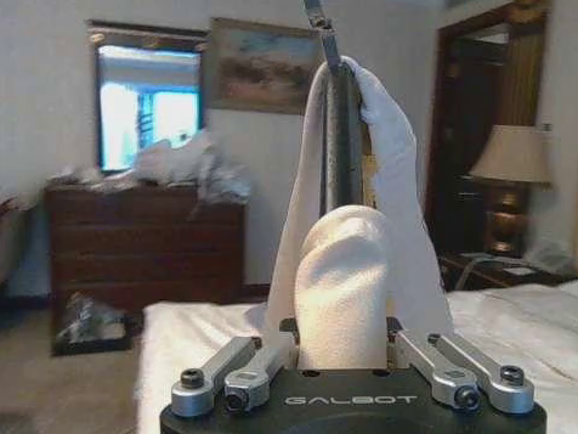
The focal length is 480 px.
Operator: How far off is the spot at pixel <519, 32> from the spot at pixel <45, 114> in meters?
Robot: 3.02 m
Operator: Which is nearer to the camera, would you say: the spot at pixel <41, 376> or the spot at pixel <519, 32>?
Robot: the spot at pixel <41, 376>
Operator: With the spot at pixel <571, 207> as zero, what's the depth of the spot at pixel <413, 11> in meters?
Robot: 1.18 m
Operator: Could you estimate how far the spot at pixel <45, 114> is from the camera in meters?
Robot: 3.15 m
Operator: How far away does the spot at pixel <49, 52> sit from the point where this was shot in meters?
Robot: 3.09 m
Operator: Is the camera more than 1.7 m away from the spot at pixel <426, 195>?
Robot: yes
